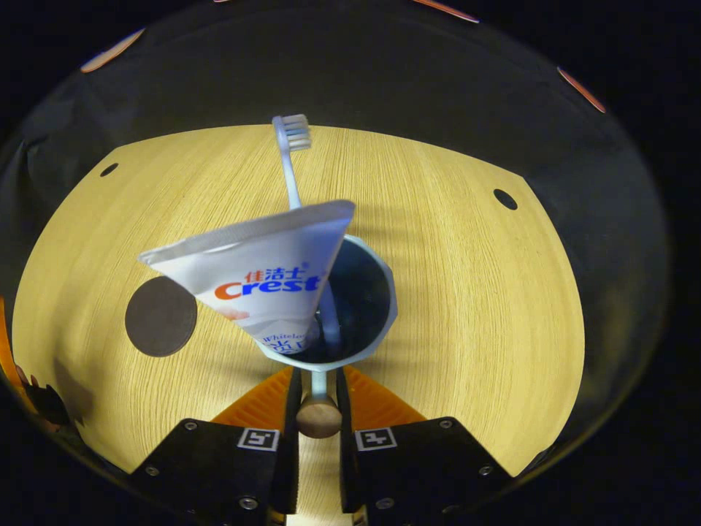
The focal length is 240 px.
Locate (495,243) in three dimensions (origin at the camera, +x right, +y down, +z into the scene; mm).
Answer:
(196, -30, 271)

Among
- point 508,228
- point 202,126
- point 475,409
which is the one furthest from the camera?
point 202,126

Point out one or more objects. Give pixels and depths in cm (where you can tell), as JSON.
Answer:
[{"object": "toothbrush", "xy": [282, 136]}, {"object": "desktop", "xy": [467, 292], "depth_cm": 22.4}, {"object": "cup", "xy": [382, 310]}, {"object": "handle", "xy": [318, 413], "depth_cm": 9.2}, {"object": "coaster", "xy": [161, 315], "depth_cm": 15.7}]

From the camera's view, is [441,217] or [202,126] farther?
[202,126]

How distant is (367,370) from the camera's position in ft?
0.560

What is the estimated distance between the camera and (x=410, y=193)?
0.290 meters

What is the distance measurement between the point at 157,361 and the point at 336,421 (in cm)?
16.9

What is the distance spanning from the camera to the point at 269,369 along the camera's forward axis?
0.520ft

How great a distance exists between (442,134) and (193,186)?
0.447 meters

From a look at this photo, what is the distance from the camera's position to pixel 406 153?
36.2 cm

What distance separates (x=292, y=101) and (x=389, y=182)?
268 millimetres

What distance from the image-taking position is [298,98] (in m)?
0.323

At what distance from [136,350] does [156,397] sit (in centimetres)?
5.6

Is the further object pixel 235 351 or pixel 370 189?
pixel 370 189

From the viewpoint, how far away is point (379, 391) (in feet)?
0.364

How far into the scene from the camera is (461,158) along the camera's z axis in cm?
39.9

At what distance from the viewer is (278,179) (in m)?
0.268

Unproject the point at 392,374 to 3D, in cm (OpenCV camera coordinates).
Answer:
(3.8, 10.2, 17.1)
